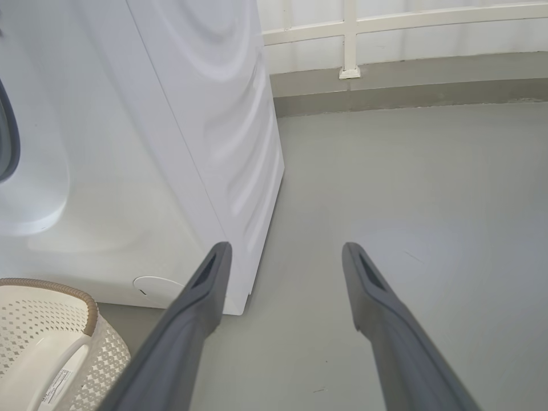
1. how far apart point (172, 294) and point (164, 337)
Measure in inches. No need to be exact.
15 inches
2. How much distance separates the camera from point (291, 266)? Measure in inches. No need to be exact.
Roughly 20 inches from the viewpoint.
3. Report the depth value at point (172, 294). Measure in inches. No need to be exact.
Looks like 17 inches.
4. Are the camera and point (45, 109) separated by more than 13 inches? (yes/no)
No
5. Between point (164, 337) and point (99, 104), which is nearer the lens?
Point (164, 337) is closer.
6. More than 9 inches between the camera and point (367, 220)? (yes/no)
Yes
